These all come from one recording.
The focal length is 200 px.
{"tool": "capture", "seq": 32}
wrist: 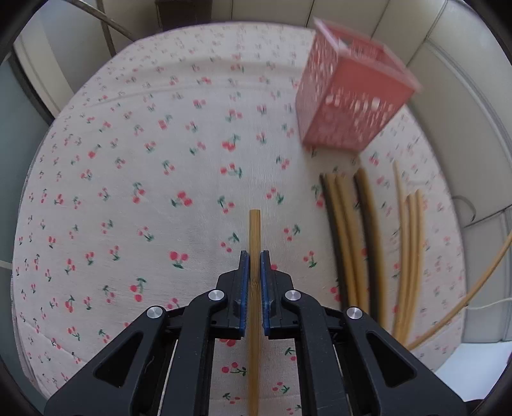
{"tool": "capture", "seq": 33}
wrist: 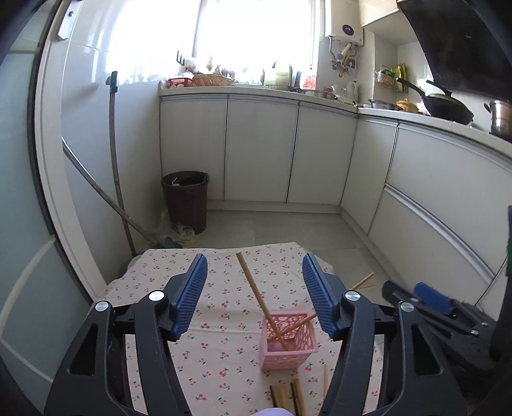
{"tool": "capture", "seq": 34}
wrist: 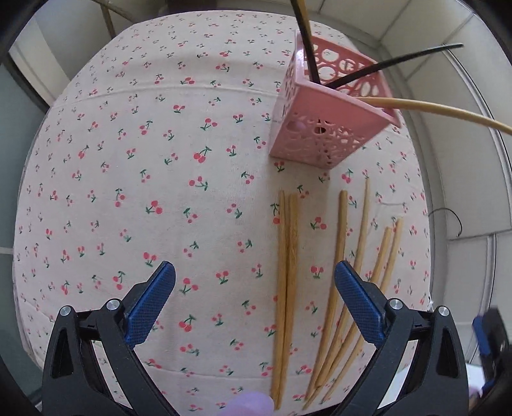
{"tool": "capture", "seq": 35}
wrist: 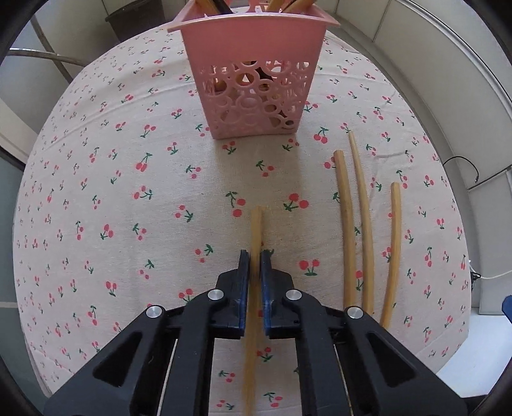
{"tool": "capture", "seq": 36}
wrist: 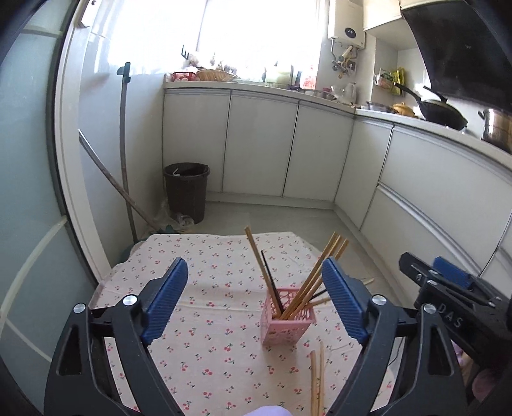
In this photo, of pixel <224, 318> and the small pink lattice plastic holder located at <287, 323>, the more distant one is pixel <224, 318>.
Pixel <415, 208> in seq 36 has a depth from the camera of six hundred forty-two millimetres.
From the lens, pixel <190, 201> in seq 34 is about one hundred sixty-seven millimetres away.
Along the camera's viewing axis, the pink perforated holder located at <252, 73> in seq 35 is eighty-nine millimetres out.
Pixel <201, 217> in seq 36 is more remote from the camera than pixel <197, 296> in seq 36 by seven hundred twenty millimetres.
